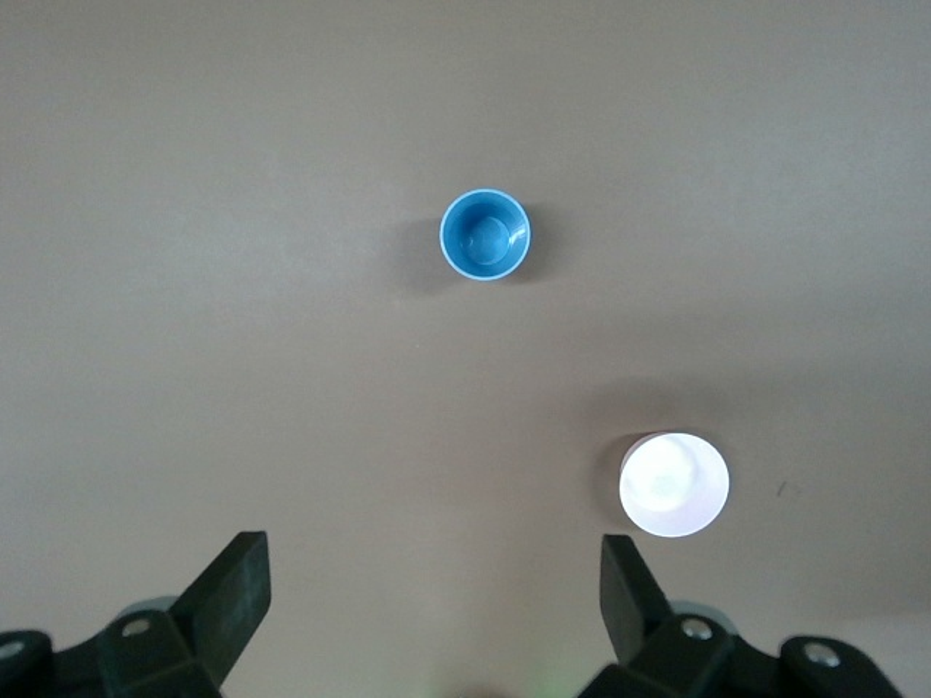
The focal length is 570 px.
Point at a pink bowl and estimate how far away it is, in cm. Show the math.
Location: (675, 483)
Edges: (618, 484), (729, 484)
Size in the image = 729 - 618 = 111 px
True size ≈ 12.5 cm
Depth = focal length · true size / size in the image = 570 · 12.5 / 111 = 64.2 cm
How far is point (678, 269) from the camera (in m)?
0.615
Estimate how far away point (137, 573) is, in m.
0.683
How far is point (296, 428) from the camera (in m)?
0.652
